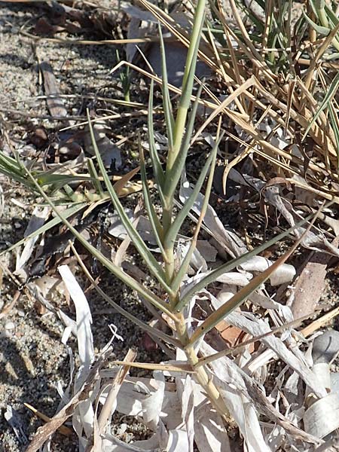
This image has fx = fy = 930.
Measured from the camera, the wood fragment seen at x=52, y=91 is 598 millimetres away.
The wood fragment seen at x=52, y=91 measures 9 millimetres across.
